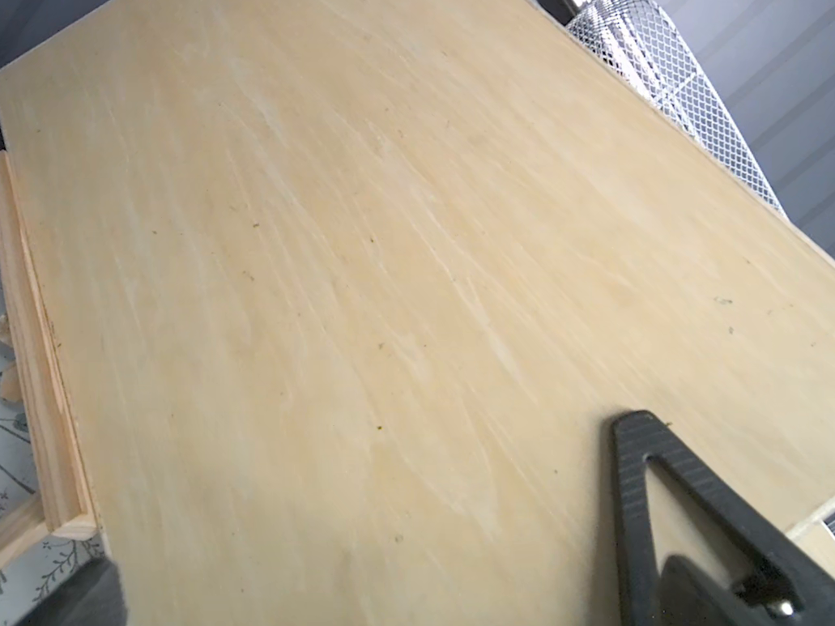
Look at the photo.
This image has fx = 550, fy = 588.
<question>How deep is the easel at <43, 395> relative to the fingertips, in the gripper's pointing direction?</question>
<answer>0.131 meters in the pointing direction.</answer>
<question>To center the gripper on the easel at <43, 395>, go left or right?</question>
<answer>Easy: left.</answer>
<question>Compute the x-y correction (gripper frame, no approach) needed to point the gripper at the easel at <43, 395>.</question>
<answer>Go 0.151 meters left and 0.065 meters down.</answer>
